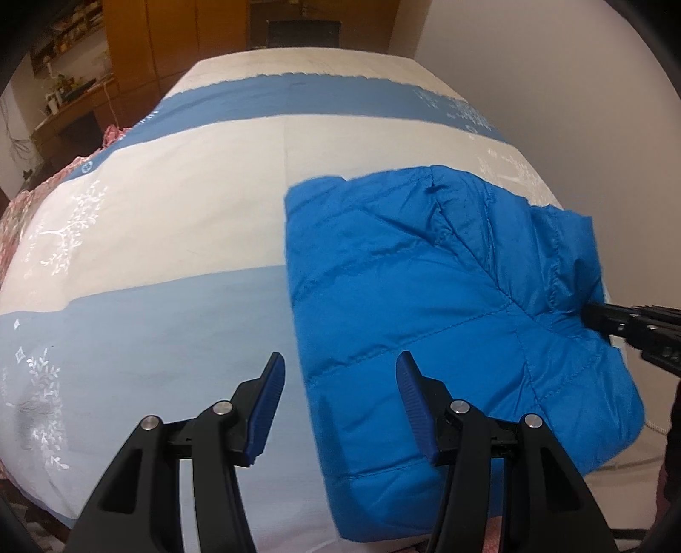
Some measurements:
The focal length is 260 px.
the point at (x=268, y=411) distance from lens (metres)	0.086
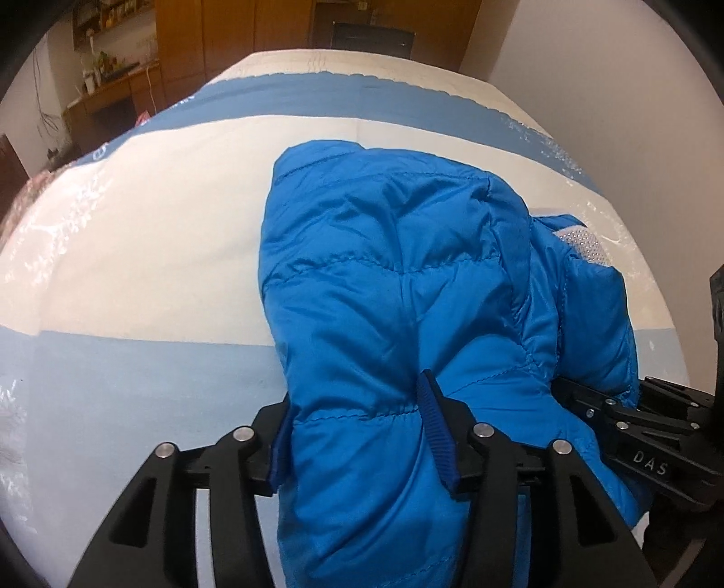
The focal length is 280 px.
the point at (x=220, y=140) distance from lens (metres)	0.313
